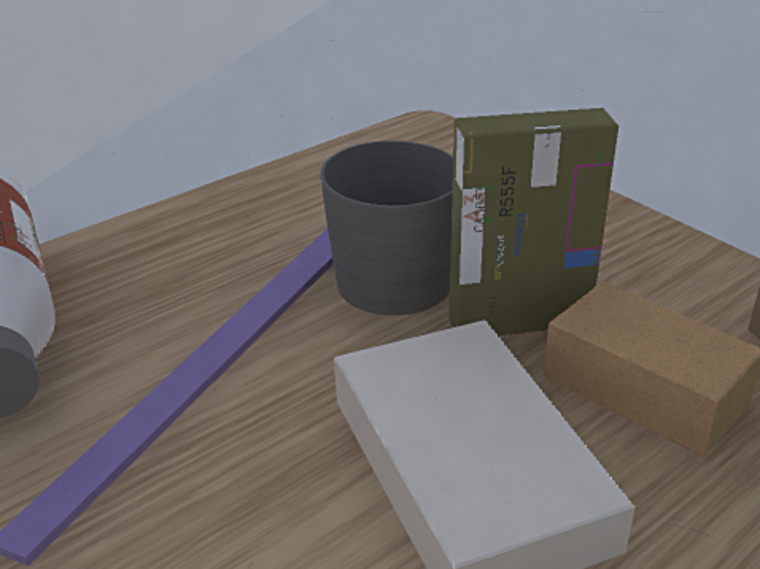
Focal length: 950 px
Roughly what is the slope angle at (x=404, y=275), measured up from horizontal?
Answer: 85°
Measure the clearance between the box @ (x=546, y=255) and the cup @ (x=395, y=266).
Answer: 0.3 inches
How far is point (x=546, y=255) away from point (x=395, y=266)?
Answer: 2.4 inches
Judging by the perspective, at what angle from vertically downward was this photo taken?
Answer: 56°
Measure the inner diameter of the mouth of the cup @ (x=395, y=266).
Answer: 2.2 inches
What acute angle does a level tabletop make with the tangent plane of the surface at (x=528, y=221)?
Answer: 90°
